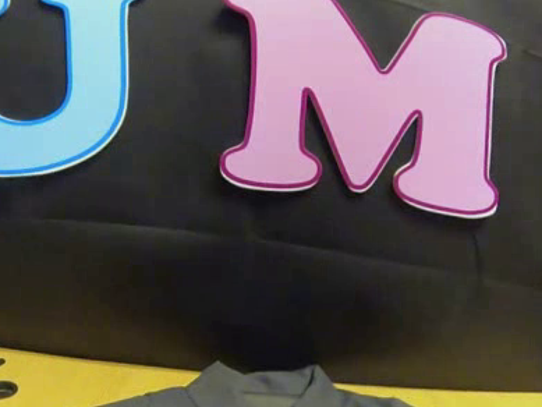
So how far away from us is the surface at (298, 338) in this picture in millimetres? Leave out the unit. -> 591
So how far away from us is the surface at (230, 124) in this picture in millimetres? Leave out the unit. -> 501
So how far away from us is the surface at (36, 55) in this picture in millimetres? Leave out the unit. -> 463
So how far away from us is the surface at (176, 82) in this picture in millimetres? Leave out the unit. -> 487
So how far away from us is the surface at (166, 78) in this picture in millimetres? Leave out the unit. -> 485
